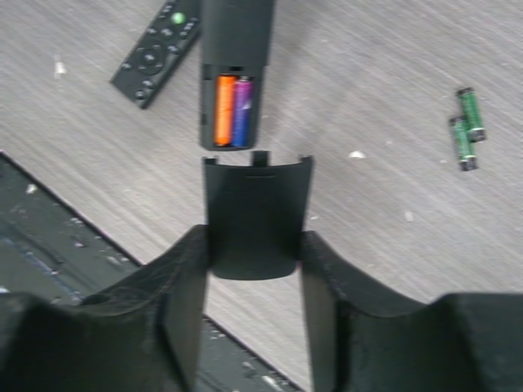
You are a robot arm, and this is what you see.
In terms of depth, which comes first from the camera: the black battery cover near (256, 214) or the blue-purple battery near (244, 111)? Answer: The black battery cover is nearer.
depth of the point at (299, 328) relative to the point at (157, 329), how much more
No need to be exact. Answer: Around 23 cm deeper.
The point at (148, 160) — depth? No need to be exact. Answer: Around 32 cm.
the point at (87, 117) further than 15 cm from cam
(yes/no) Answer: Yes.
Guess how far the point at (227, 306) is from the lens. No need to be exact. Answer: Depth: 31 cm.
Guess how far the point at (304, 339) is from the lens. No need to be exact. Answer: Somewhere near 30 cm.
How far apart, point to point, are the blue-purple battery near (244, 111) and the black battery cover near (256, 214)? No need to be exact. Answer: Around 10 cm.
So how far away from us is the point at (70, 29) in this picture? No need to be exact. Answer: Around 32 cm.
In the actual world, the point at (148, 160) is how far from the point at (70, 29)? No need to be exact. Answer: Close to 14 cm.
